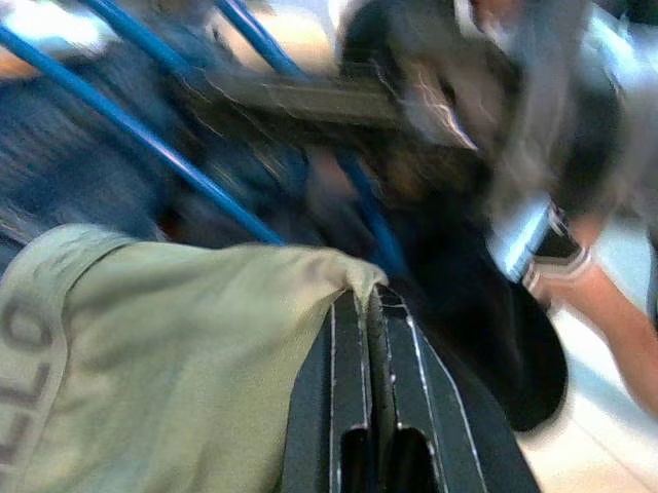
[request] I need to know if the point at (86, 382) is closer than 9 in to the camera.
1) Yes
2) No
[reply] 1)
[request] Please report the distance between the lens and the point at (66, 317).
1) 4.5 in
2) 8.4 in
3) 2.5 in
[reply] 1)
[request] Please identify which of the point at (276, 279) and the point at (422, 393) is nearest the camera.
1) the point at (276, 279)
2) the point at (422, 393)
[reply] 2)
